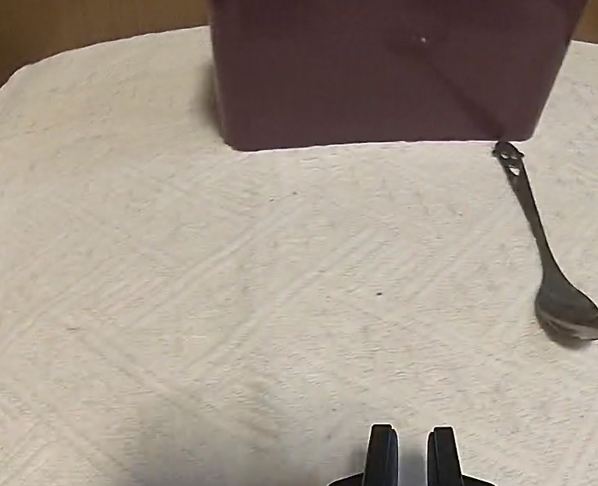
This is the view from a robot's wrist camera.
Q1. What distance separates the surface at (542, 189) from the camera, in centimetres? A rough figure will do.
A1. Approximately 22 cm

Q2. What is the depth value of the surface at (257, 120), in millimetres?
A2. Approximately 232 mm

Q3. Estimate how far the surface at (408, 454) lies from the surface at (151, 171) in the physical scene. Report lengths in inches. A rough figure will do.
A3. Approximately 7 in

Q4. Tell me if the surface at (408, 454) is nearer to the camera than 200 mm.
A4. Yes

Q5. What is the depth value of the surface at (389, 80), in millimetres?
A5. Approximately 220 mm

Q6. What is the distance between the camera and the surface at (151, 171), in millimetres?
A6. Approximately 235 mm

